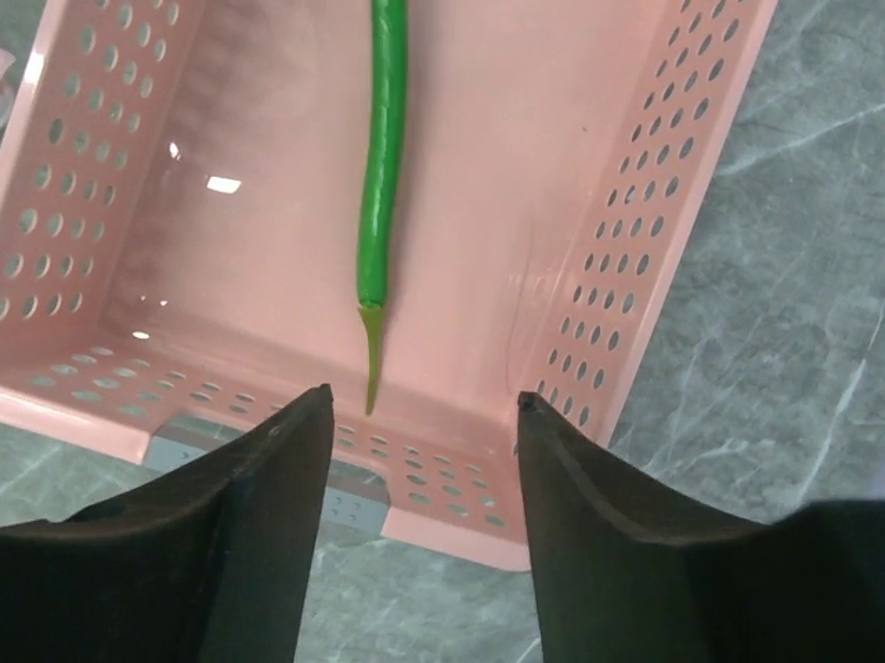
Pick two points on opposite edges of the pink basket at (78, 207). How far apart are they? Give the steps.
Actual span ≈ 21.0 cm
Opposite edges: (17, 99), (665, 295)
Apparent span = sqrt((665 - 17)^2 + (295 - 99)^2) = 677 px
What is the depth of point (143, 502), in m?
0.08
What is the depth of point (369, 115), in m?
0.26
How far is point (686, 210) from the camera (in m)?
0.20
